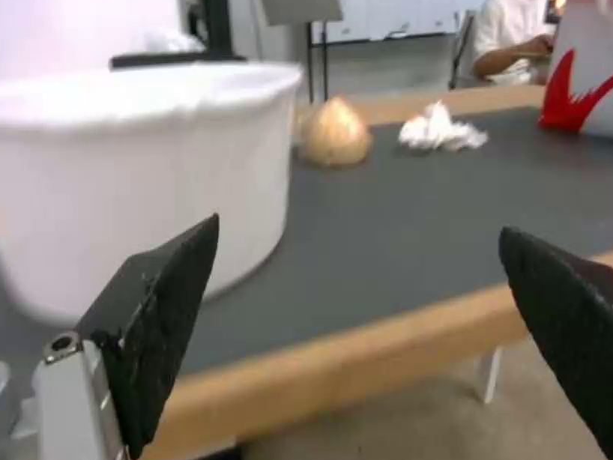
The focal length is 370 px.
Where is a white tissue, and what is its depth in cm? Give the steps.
Pixel: (433, 130)
Edge pixels: (443, 148), (445, 107)
Span in the image = sqrt((445 - 443)^2 + (148 - 107)^2) = 41 px
Real span ≈ 5.1 cm
Depth = focal length * real span / span in the image = 370 * 5.1 / 41 = 46.0 cm
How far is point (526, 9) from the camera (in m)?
2.03
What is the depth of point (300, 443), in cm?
109.7
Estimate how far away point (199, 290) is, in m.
0.11
